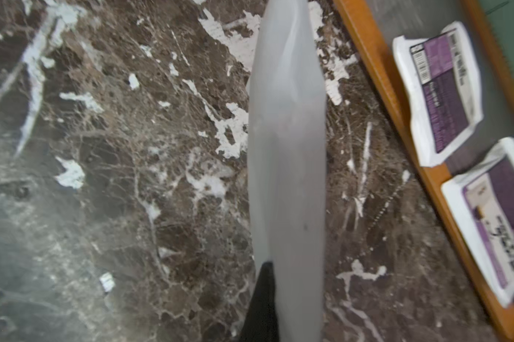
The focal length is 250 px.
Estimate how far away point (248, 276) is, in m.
0.157
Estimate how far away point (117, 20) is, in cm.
14.8
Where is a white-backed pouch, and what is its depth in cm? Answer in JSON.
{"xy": [437, 64], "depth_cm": 19.5}
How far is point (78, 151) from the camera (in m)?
0.131
